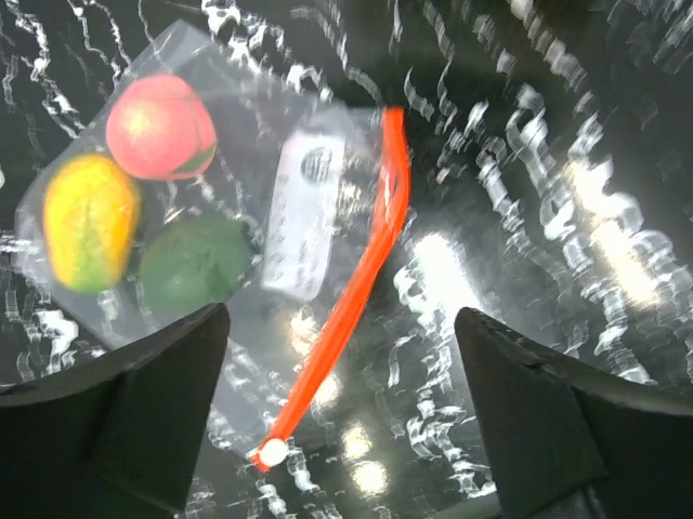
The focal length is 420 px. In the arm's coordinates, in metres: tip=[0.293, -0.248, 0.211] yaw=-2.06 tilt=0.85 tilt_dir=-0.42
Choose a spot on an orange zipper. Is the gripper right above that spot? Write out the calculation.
Orange zipper: at (357, 297)
Going straight down, the gripper lands at: (358, 289)
Error right in the image ≈ 0.001 m
Error up in the image ≈ -0.005 m
Image right, in the arm's axes = (cos(yaw), sin(yaw)) = (cos(-2.06), sin(-2.06)) = (-0.470, -0.883)
Image up, in the arm's axes = (-sin(yaw), cos(yaw)) = (0.883, -0.470)
Move = error right × image right + error up × image up = 0.001 × (-0.470, -0.883) + (-0.005) × (0.883, -0.470) = (-0.005, 0.001) m
New position = tip + move = (0.293, -0.248) + (-0.005, 0.001) = (0.288, -0.247) m
Distance to move = √((-0.005)² + 0.001²) = 0.005 m
Lined up (within 0.02 m)? 0.005 < 0.02, so yes
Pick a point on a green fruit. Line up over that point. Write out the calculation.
Green fruit: at (193, 265)
Going straight down, the gripper lands at: (358, 289)
Error right in the image ≈ -0.146 m
Error up in the image ≈ 0.011 m
Image right, in the arm's axes = (cos(yaw), sin(yaw)) = (cos(-2.06), sin(-2.06)) = (-0.470, -0.883)
Image up, in the arm's axes = (-sin(yaw), cos(yaw)) = (0.883, -0.470)
Move = error right × image right + error up × image up = -0.146 × (-0.470, -0.883) + 0.011 × (0.883, -0.470) = (0.078, 0.124) m
New position = tip + move = (0.293, -0.248) + (0.078, 0.124) = (0.371, -0.124) m
Distance to move = √(0.078² + 0.124²) = 0.146 m
Already lined up (within 0.02 m)? 0.146 ≥ 0.02, so no
